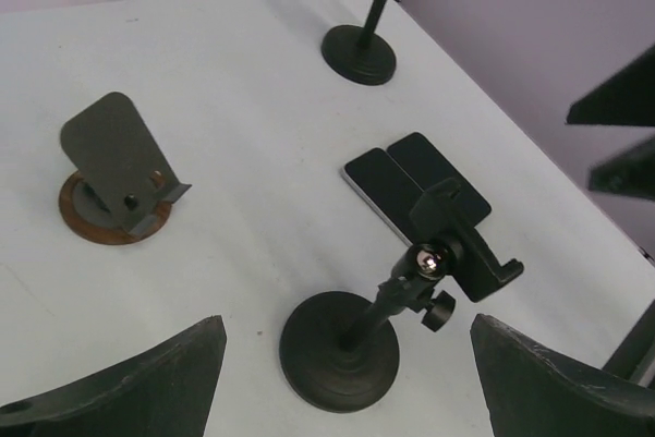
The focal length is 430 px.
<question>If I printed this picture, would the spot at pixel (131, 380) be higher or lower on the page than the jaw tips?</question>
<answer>Lower</answer>
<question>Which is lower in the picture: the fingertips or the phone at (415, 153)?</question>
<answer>The fingertips</answer>
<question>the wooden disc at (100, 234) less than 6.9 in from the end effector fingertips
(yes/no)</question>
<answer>No</answer>
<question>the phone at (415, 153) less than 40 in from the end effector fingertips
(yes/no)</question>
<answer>Yes</answer>
